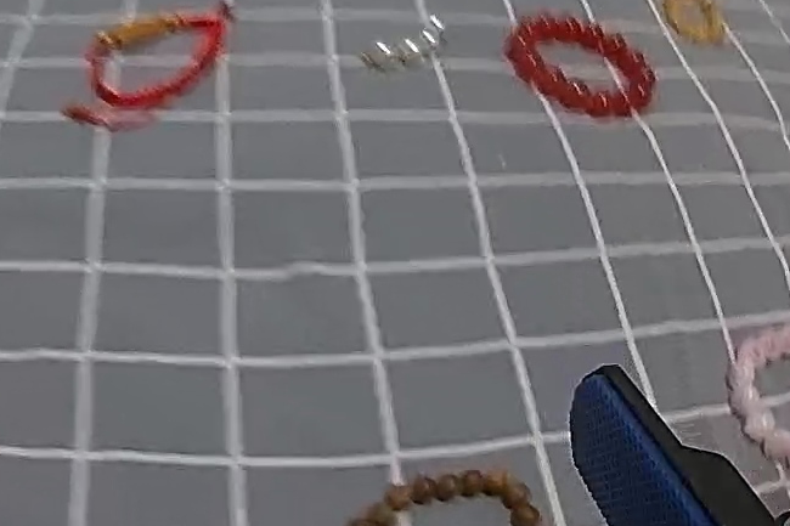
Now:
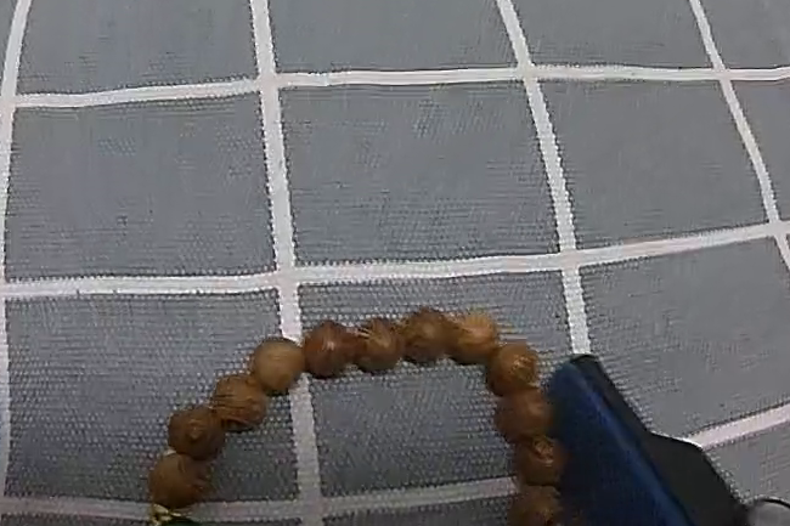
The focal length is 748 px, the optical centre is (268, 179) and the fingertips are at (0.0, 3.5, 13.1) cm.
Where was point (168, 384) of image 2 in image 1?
[336, 510]
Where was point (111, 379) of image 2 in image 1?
[305, 509]
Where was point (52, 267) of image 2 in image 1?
[265, 450]
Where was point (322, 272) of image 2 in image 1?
[412, 453]
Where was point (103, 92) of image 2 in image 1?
[284, 357]
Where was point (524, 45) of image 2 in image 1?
[512, 327]
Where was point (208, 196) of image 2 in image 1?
[348, 413]
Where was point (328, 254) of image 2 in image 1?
[415, 443]
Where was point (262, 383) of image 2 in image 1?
[393, 504]
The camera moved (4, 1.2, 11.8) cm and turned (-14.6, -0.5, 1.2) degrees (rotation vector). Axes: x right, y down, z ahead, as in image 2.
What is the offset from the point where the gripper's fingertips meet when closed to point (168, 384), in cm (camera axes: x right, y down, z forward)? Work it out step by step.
In image 1: (336, 510)
Lens distortion: too large to triangulate
Estimated depth ≈ 11.1 cm
Right of the camera = (x − centre x) × depth / focal length = (168 − 268) × 11.1 / 748 = -1.5 cm
Down from the camera = (y − centre y) × depth / focal length = (384 − 179) × 11.1 / 748 = 3.0 cm
From the fingertips = (right, down, depth) − fingertips = (-1.5, 3.0, 11.1) − (0.0, 3.5, 13.1) = (-1.5, -0.5, -2.0) cm
If I closed now, would that point be between the fingertips? yes
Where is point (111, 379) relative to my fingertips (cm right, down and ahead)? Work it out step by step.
In image 1: (305, 509)
Lens distortion: too large to triangulate
Estimated depth ≈ 11.1 cm
Right of the camera = (x − centre x) × depth / focal length = (111 − 268) × 11.1 / 748 = -2.3 cm
Down from the camera = (y − centre y) × depth / focal length = (379 − 179) × 11.1 / 748 = 3.0 cm
From the fingertips = (right, down, depth) − fingertips = (-2.3, 3.0, 11.1) − (0.0, 3.5, 13.1) = (-2.3, -0.5, -2.0) cm
If I closed now, would that point be between the fingertips? maybe
